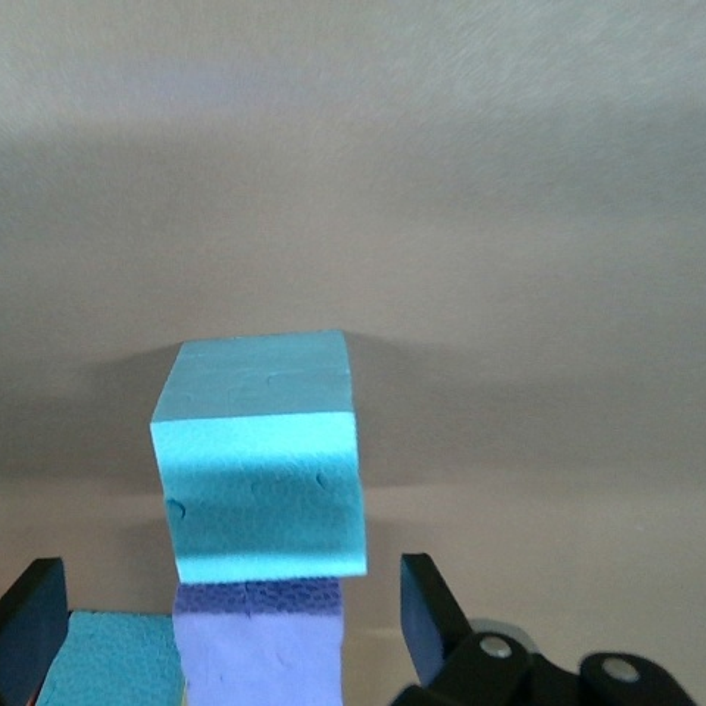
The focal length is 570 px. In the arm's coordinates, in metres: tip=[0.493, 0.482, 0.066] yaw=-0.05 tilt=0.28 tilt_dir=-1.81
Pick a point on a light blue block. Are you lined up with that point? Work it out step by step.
Light blue block: pixel (255, 430)
Where the gripper would land: (236, 552)
Offset right in the picture ≈ 0.006 m
Offset up in the picture ≈ 0.040 m
Picture right, in the arm's axes = (cos(yaw), sin(yaw)) = (cos(-0.05), sin(-0.05)) = (0.999, -0.050)
Picture up, in the arm's axes = (-sin(yaw), cos(yaw)) = (0.050, 0.999)
Move = offset right · picture right + offset up · picture up = 0.006 · (0.999, -0.050) + 0.040 · (0.050, 0.999) = (0.008, 0.040) m
Target = tip + move = (0.493, 0.482) + (0.008, 0.040) = (0.501, 0.522) m
Distance to move = √(0.008² + 0.040²) = 0.041 m
Lined up (within 0.02 m)? 0.041 ≥ 0.02, so no
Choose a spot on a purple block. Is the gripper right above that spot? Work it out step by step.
Purple block: pixel (258, 640)
Where the gripper would land: (236, 552)
Offset right in the picture ≈ 0.006 m
Offset up in the picture ≈ -0.042 m
Picture right, in the arm's axes = (cos(yaw), sin(yaw)) = (cos(-0.05), sin(-0.05)) = (0.999, -0.050)
Picture up, in the arm's axes = (-sin(yaw), cos(yaw)) = (0.050, 0.999)
Move = offset right · picture right + offset up · picture up = 0.006 · (0.999, -0.050) + (-0.042) · (0.050, 0.999) = (0.004, -0.042) m
Target = tip + move = (0.493, 0.482) + (0.004, -0.042) = (0.497, 0.440) m
Distance to move = √(0.004² + (-0.042)²) = 0.042 m
Lined up (within 0.02 m)? 0.042 ≥ 0.02, so no
